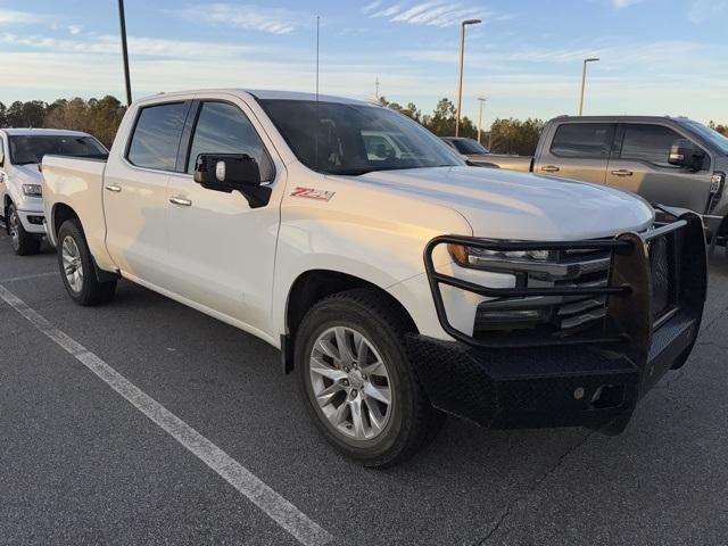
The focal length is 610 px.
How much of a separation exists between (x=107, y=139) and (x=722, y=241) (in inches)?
1251

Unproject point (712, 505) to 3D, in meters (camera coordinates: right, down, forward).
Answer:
(1.55, 1.03, 2.69)

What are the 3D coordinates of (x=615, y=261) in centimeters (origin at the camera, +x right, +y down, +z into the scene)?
(104, -5, 249)

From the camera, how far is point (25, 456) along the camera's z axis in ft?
9.95

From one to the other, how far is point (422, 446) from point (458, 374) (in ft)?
1.85

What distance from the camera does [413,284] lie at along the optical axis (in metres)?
2.52

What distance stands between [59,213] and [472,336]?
15.9 feet

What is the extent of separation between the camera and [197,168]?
10.6 feet

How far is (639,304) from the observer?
243 centimetres

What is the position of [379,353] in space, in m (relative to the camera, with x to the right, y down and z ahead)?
(0.07, 0.36, 2.71)

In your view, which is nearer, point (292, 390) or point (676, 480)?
point (676, 480)

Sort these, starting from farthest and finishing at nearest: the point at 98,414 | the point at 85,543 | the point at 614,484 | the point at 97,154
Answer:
the point at 97,154, the point at 98,414, the point at 614,484, the point at 85,543

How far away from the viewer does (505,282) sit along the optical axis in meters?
2.44

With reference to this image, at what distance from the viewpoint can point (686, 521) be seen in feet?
8.47

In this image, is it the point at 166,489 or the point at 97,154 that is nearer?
the point at 166,489

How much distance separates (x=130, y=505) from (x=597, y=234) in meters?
2.34

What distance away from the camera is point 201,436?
10.7 ft

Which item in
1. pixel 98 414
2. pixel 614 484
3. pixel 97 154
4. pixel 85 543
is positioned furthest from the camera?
pixel 97 154

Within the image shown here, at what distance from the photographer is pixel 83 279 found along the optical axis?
543cm

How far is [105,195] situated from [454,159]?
275 centimetres

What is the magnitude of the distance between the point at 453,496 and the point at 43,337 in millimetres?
3627

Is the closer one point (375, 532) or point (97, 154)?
point (375, 532)

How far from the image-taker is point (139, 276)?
15.2ft
